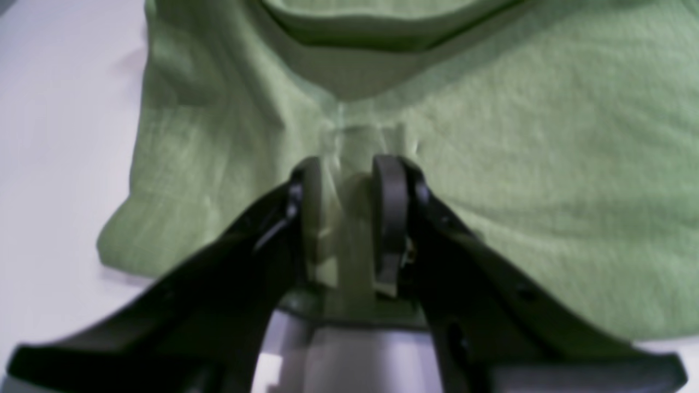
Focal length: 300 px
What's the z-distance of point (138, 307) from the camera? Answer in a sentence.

The distance between the lens and point (138, 307) is 2.2 inches.

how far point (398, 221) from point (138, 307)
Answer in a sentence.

As the crow flies, point (398, 221) to point (138, 307) is 2.6 inches.

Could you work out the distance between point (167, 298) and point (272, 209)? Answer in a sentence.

The direct distance between point (167, 298) and point (272, 209) works out to 1.5 inches.

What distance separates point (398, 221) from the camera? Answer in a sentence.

The camera is separated from point (398, 221) by 3.5 inches.

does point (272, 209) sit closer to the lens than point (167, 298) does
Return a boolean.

False

